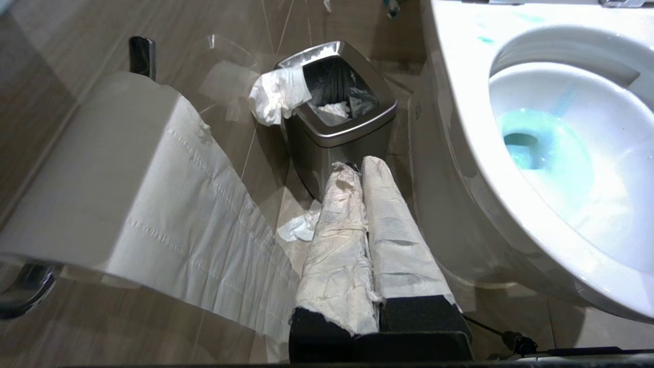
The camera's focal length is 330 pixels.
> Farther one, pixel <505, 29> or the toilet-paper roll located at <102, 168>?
Looks like pixel <505, 29>.
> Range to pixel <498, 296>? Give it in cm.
Roughly 74.3 centimetres.
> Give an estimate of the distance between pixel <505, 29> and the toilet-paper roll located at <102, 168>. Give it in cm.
Approximately 56.0 centimetres.
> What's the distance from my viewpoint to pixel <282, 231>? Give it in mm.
About 814 millimetres from the camera.
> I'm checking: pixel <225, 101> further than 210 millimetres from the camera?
yes
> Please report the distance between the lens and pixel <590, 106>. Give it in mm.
Approximately 557 millimetres.
